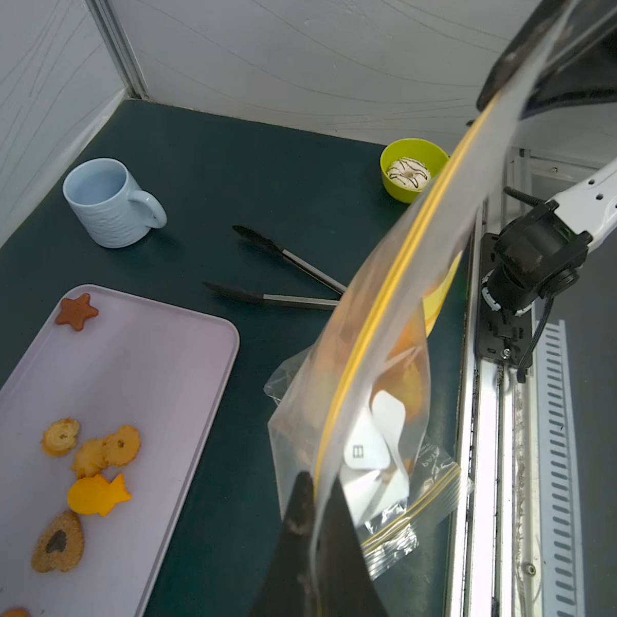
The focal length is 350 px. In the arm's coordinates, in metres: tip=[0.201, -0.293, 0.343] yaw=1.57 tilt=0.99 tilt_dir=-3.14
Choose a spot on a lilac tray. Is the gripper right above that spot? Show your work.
Lilac tray: pixel (158, 384)
Where the gripper would land: (319, 507)
Offset right in the picture ~ -0.203 m
Offset up in the picture ~ 0.129 m
Picture right, in the arm's axes = (cos(yaw), sin(yaw)) = (cos(1.57), sin(1.57)) = (0.001, 1.000)
Picture up, in the arm's axes = (-sin(yaw), cos(yaw)) = (-1.000, 0.001)
Move = offset right * picture right + offset up * picture up = -0.203 * (0.001, 1.000) + 0.129 * (-1.000, 0.001) = (-0.129, -0.203) m
Target = tip + move = (0.201, -0.293) + (-0.129, -0.203) = (0.072, -0.496) m
Length of the move = sqrt((-0.129)**2 + (-0.203)**2) = 0.241 m
Lined up (within 0.02 m)? 0.241 >= 0.02, so no
